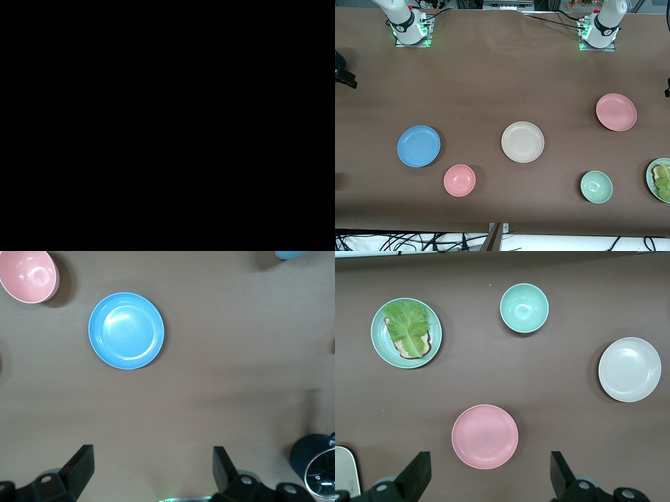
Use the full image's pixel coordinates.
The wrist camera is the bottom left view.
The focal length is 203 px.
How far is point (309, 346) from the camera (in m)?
0.56
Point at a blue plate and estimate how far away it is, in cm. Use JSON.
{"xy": [126, 330], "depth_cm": 54.8}
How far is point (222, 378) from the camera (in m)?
0.58
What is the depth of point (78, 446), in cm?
63.7
